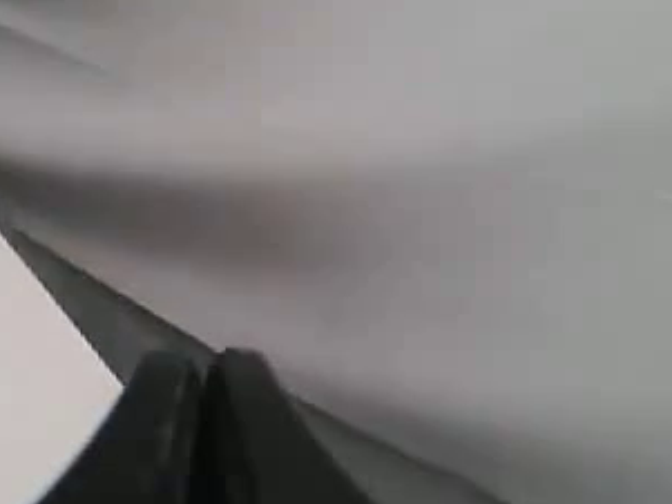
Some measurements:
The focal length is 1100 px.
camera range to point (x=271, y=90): 790 mm
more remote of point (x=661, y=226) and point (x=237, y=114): point (x=237, y=114)
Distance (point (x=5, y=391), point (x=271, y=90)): 298 mm
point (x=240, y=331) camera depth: 877 mm
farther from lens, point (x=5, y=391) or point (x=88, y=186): point (x=88, y=186)
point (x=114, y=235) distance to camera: 932 mm
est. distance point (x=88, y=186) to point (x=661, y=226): 472 mm
